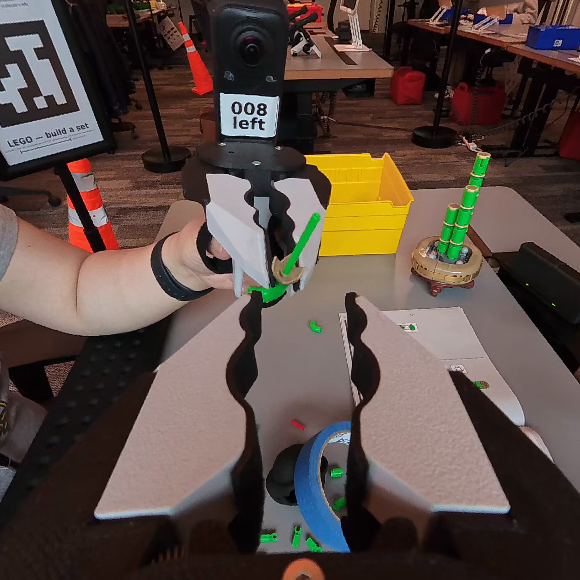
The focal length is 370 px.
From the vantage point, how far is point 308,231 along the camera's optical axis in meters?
0.144

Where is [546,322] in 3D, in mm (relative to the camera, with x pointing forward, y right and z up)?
(487, 356, -47)

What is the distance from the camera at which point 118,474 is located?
67mm

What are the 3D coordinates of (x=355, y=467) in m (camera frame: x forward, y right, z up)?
(0.069, 0.013, -0.035)

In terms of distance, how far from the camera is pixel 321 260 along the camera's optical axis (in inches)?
24.84

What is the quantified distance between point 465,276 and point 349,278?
17.1cm

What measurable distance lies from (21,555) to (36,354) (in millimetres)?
669

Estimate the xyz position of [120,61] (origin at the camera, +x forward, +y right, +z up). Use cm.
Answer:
(340.9, -140.3, 188.7)

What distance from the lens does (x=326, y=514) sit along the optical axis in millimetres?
256

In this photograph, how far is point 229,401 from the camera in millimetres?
83

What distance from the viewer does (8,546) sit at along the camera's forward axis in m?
0.057

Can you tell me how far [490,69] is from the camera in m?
3.520

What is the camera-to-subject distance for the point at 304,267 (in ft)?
0.553

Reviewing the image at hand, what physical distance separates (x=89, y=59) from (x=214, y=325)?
11.635 feet

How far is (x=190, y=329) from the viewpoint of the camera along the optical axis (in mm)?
512
